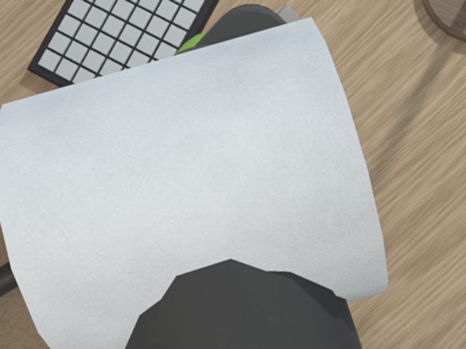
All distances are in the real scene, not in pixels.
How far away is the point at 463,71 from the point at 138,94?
0.547 metres

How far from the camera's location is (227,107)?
0.205m

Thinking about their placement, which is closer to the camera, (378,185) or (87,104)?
(87,104)

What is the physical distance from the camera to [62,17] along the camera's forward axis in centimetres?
71.7

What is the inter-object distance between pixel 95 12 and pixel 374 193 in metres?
0.313

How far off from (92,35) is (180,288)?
0.545 meters

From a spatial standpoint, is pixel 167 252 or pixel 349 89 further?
pixel 349 89

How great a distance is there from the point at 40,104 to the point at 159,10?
0.502 metres

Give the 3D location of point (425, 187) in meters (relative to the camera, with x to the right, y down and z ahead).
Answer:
(0.177, 0.012, 0.690)

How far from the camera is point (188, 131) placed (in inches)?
8.00

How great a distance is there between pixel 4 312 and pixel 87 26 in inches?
11.05

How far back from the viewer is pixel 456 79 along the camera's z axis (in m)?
0.698

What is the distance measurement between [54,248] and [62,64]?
21.05 inches

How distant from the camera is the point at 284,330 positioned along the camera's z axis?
201 millimetres

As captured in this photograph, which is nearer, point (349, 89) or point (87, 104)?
point (87, 104)

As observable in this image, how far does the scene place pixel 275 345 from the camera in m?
0.199

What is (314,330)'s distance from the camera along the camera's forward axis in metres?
0.205

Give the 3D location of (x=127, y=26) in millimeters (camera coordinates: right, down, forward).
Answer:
(-100, -140, 709)

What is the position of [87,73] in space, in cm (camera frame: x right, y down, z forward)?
(-13.8, -9.6, 70.6)

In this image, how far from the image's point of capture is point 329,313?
21.2 centimetres

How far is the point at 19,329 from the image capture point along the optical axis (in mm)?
700
